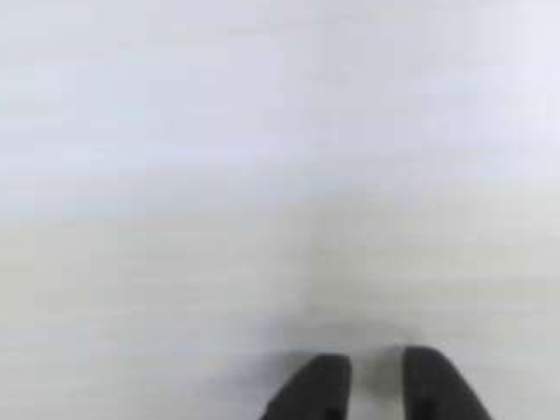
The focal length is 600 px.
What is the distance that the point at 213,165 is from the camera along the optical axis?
0.423 ft

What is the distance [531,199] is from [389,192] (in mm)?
28

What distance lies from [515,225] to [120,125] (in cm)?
8.6

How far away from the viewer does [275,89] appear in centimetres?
12.7

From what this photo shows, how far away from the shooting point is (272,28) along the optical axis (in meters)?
0.13

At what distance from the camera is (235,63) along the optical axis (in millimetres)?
128

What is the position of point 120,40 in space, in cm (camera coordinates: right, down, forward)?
(-3.5, -3.7, 13.0)

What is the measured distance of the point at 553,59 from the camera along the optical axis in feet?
0.39

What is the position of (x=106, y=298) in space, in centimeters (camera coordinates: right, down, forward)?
(-3.8, 1.9, 13.2)

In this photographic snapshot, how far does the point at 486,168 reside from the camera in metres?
0.12

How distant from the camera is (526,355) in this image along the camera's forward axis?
0.390 feet

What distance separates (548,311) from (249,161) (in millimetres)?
68

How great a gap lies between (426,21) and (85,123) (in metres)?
0.08

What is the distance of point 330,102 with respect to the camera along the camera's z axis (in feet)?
0.41

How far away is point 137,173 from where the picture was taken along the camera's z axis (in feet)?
0.43

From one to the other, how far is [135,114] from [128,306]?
0.04 meters

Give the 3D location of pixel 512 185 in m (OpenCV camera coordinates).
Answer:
(0.047, -0.005, 0.120)
